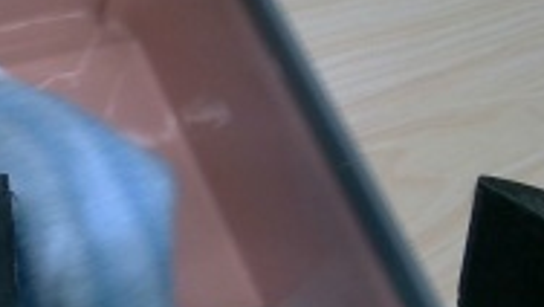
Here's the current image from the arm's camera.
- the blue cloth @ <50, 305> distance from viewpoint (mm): 147
